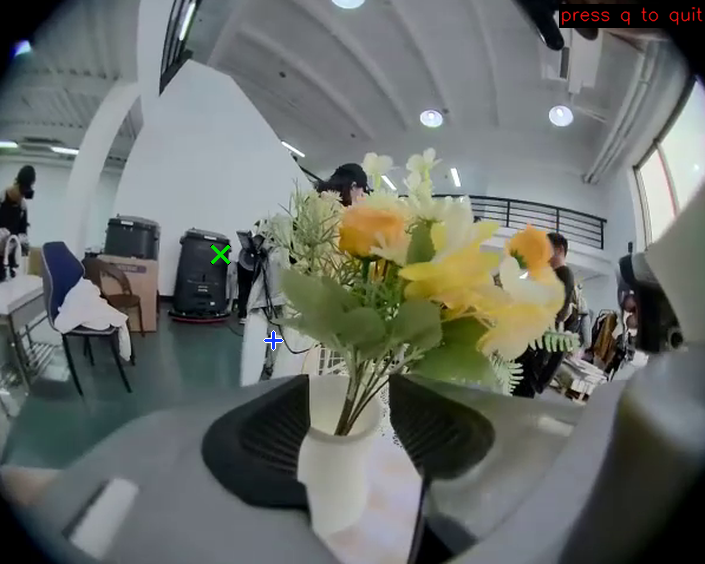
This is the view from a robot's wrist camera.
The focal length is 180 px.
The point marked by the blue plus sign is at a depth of 1.8 metres.
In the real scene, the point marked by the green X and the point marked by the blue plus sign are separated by 1.1 metres, point to point.
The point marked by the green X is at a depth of 1.7 metres.
